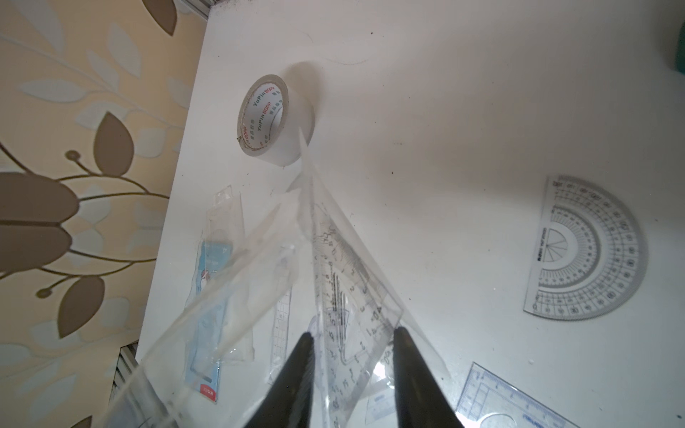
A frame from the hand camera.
> Which side of the image would the ruler @ (x=491, y=397) move toward on its way to the tape roll @ (x=274, y=103), the left or the right?
left
> To get to the ruler @ (x=491, y=397), does the tape roll @ (x=274, y=103) need to travel up or down in the frame?
down
> gripper goes 20 cm forward, fingertips past the tape roll @ (x=274, y=103)? Return a boolean.
false
> If the gripper moves 2 cm forward, will its fingertips undershoot the ruler @ (x=491, y=397)? Return a boolean.
true
